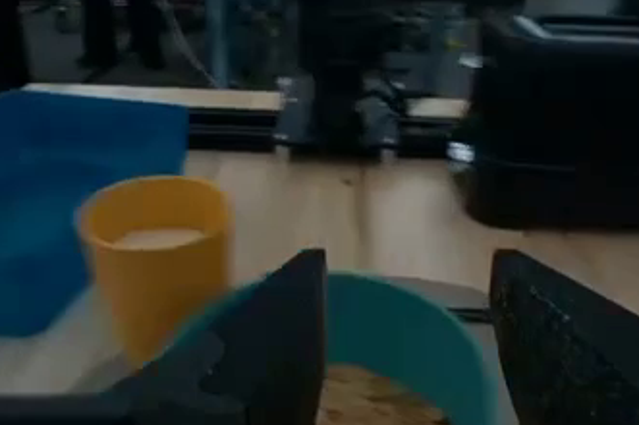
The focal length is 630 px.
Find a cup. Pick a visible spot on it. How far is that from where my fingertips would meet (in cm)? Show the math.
Where the fingertips would meet: pixel (421, 283), depth ≈ 11.0 cm
Cup: pixel (155, 219), depth ≈ 36.1 cm
Forward = object depth − fingertip depth = 36.1 − 11.0 = 25.1 cm
Right of the fingertips ≈ -13.0 cm
Down from the fingertips ≈ 0.7 cm
Straight-line distance = √(forward² + right² + down²) = √(25.1² + (-13.0)² + 0.7²) = 28.3 cm
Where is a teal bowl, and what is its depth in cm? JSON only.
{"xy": [394, 335], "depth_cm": 33.1}
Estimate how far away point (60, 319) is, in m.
0.405
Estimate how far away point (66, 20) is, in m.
3.933
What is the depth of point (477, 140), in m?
0.541
